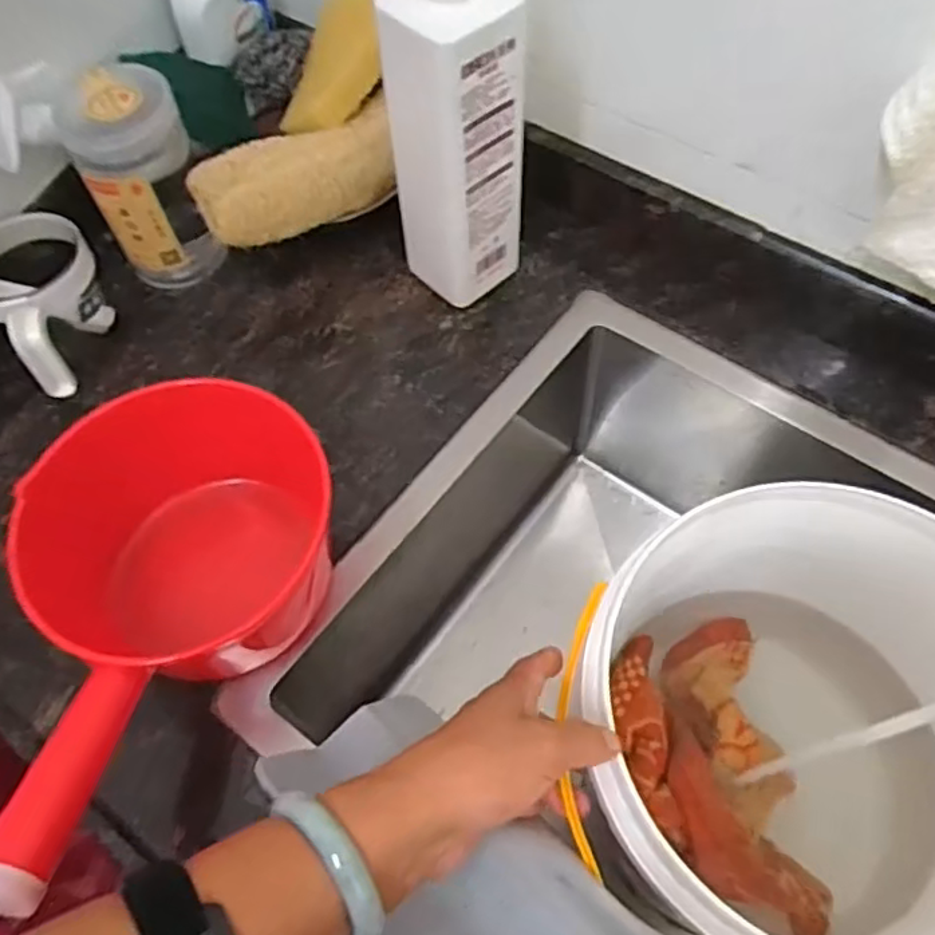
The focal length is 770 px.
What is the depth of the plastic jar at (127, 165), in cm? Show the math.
Edges: (98, 65), (181, 288)
Physical span: about 19.7 cm
Span in pixels = sqrt((181 - 98)^2 + (288 - 65)^2) = 238 px
Distance from the camera = focal length * physical span / span in pixels = 770 * 19.7 / 238 = 63.7 cm
